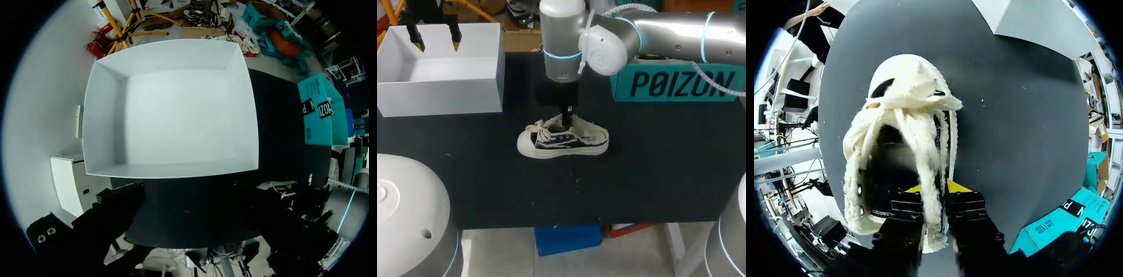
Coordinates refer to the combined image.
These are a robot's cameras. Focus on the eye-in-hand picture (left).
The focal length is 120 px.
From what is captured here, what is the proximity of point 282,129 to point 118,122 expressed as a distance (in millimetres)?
571

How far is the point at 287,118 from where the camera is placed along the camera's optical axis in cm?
34.8

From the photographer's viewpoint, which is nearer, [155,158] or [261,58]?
[155,158]

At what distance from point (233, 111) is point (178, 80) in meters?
0.190

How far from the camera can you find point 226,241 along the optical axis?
0.349m

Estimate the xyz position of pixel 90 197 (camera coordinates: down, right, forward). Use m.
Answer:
(0.794, -1.388, 1.187)

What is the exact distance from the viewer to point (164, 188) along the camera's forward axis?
13.63 inches

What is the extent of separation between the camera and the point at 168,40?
20.6 cm

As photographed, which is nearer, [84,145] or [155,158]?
[84,145]

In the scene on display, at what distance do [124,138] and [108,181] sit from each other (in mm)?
1236

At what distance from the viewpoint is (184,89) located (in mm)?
341

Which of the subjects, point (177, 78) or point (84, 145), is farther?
point (177, 78)

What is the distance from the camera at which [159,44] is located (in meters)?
0.215

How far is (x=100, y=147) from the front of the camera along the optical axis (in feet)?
0.899

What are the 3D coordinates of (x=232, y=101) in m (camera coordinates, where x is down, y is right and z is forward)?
(-0.116, 0.126, 0.318)

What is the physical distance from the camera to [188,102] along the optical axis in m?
0.342

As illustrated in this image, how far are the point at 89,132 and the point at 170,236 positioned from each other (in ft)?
1.412
